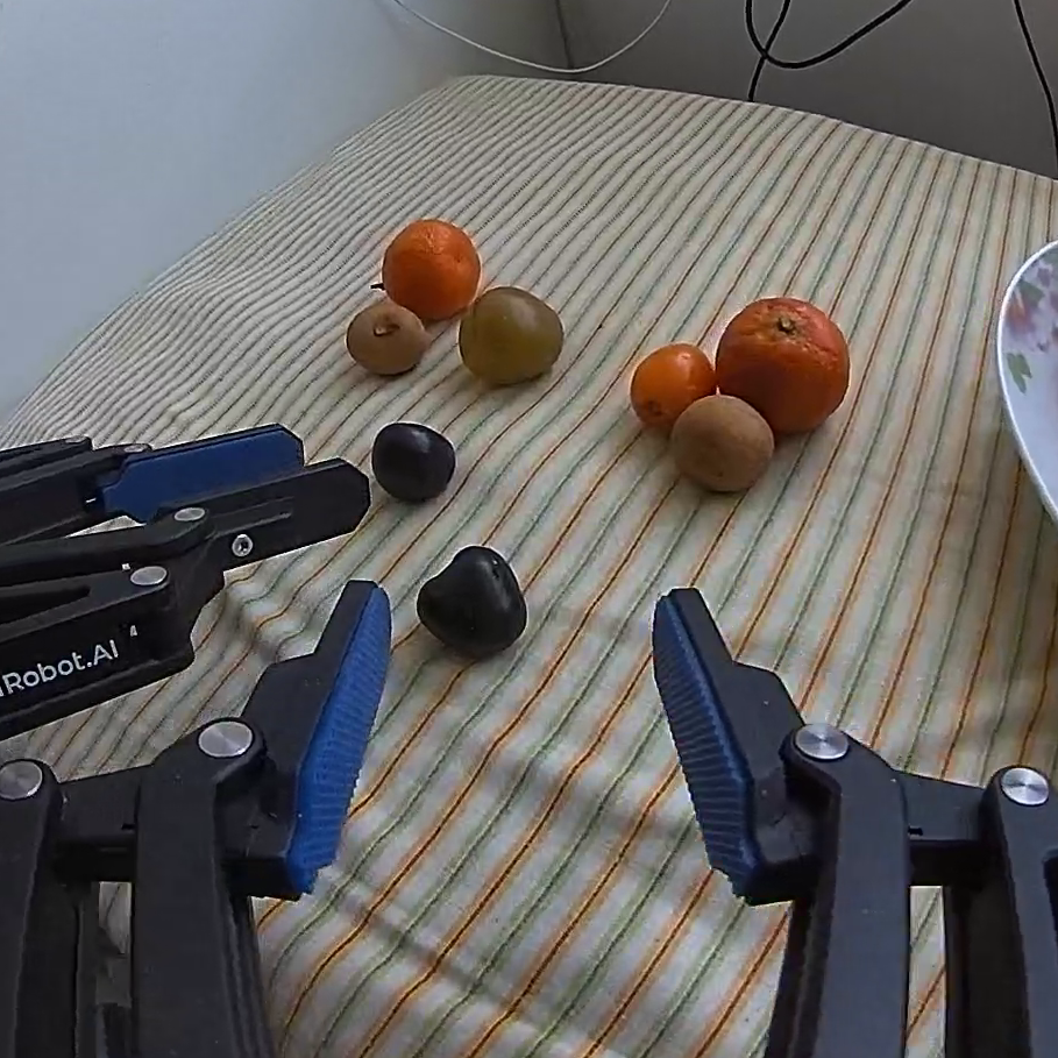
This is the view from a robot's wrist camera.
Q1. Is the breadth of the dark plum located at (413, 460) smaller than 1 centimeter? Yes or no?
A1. No.

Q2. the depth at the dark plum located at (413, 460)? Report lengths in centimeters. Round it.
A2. 20

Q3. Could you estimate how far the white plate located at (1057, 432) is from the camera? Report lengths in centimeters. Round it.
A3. 15

